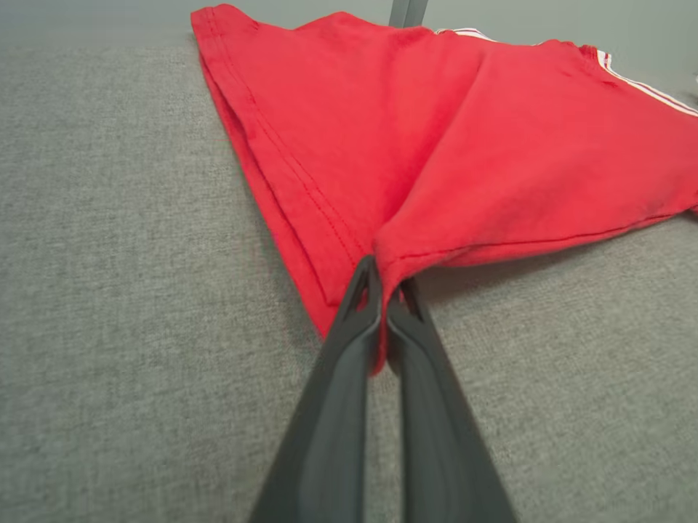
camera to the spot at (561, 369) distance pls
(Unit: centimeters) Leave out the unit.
13.9
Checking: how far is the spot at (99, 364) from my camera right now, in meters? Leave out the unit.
0.115
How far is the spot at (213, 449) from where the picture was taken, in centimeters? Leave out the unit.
10.8
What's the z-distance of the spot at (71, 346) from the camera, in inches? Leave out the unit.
4.6
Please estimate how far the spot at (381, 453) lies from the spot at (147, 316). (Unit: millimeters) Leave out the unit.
91
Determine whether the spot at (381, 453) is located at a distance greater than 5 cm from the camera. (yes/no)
yes
